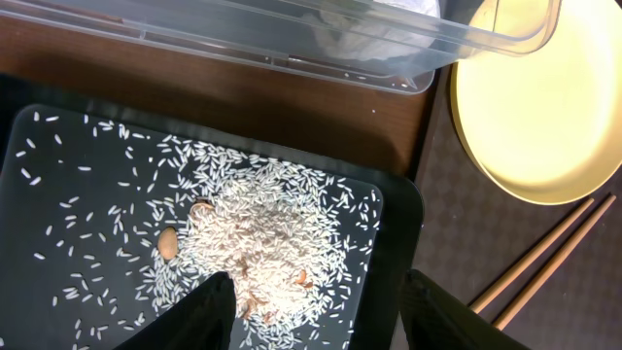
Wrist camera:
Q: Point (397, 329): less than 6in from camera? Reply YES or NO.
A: NO.
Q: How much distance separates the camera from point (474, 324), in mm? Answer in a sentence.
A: From the viewpoint of this photo, point (474, 324) is 62mm away.
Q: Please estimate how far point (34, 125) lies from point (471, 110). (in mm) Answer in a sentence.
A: Between point (34, 125) and point (471, 110), the distance is 300mm.
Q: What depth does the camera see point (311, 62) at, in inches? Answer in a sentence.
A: From the lens, point (311, 62) is about 8.7in away.
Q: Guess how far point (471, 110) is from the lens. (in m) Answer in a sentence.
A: The camera is separated from point (471, 110) by 0.248m.
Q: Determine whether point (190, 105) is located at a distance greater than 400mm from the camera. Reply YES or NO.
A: NO.
